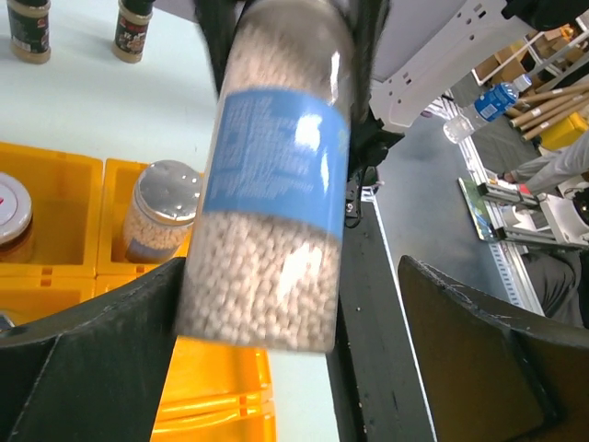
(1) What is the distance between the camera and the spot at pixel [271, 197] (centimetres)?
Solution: 11.8
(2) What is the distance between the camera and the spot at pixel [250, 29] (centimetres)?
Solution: 14.7
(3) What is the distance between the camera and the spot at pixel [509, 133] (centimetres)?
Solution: 353.1
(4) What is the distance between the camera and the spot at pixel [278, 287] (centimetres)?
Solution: 11.1
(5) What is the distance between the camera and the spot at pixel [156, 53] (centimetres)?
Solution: 54.2
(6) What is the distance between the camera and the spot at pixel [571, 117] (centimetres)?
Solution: 343.5
